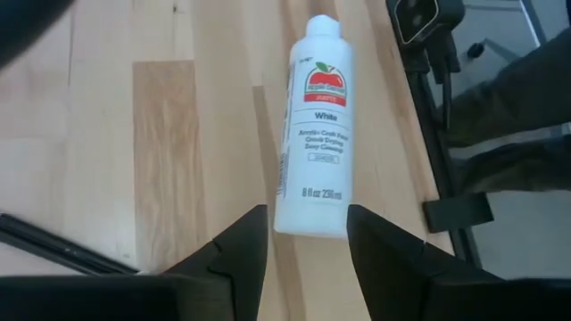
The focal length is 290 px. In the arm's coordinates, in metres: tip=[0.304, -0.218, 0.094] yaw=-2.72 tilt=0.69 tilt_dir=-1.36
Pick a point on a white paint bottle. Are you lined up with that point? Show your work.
White paint bottle: at (314, 134)
Where the gripper would land if lowered straight down: (287, 230)
Offset right in the image ≈ 0.015 m
Offset up in the image ≈ 0.058 m
Image right, in the arm's axes = (cos(yaw), sin(yaw)) = (cos(-2.72), sin(-2.72)) = (-0.912, -0.409)
Image up, in the arm's axes = (-sin(yaw), cos(yaw)) = (0.409, -0.912)
Move = offset right × image right + offset up × image up = 0.015 × (-0.912, -0.409) + 0.058 × (0.409, -0.912) = (0.010, -0.059) m
Target = tip + move = (0.304, -0.218) + (0.010, -0.059) = (0.314, -0.277) m
Length of the move = √(0.010² + (-0.059)²) = 0.060 m
Lined up (within 0.02 m)? 0.060 ≥ 0.02, so no
